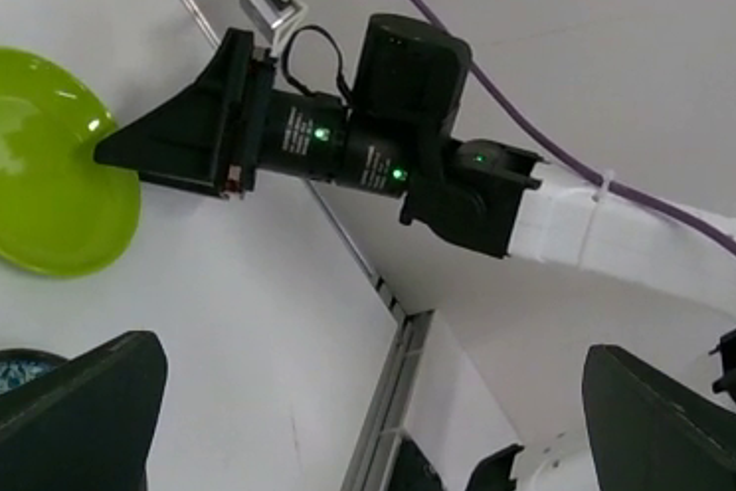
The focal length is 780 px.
how far to the lime plate at column 22, row 163 from the fingertips
A. 41.1 cm B. 24.7 cm
Answer: A
